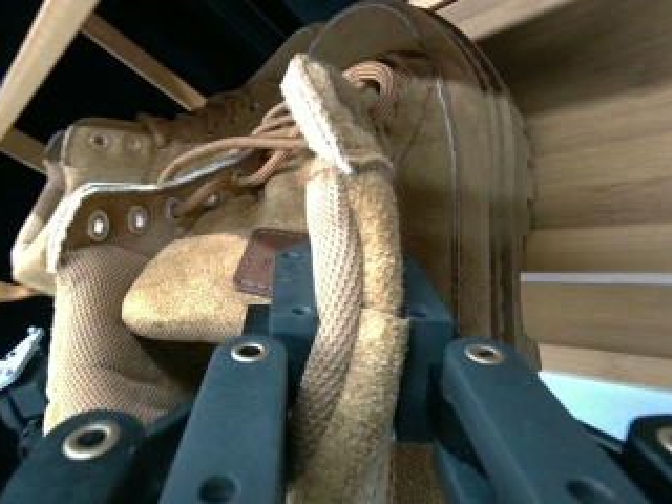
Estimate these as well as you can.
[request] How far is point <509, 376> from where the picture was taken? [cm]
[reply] 6.9 cm
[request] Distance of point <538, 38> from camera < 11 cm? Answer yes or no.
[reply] no
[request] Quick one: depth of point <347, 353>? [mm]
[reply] 75 mm
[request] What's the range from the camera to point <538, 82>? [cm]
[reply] 24.8 cm
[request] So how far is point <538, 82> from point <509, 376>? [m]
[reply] 0.224 m
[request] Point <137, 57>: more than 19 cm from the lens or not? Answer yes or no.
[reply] yes
